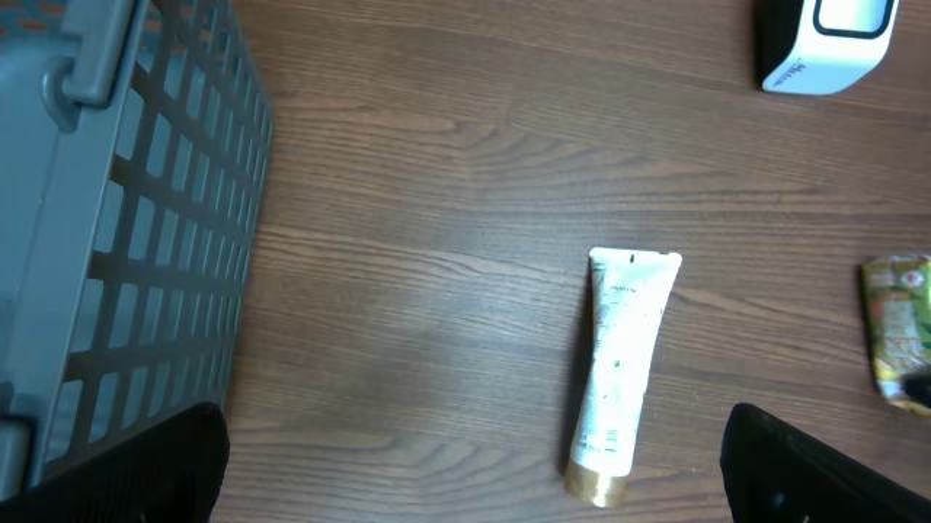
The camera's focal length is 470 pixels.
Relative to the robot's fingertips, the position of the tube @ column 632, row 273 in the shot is higher.
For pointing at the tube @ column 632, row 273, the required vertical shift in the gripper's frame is down.
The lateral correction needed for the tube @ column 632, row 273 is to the right.
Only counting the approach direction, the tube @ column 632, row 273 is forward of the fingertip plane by 28 centimeters.
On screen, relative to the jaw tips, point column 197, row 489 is lower.
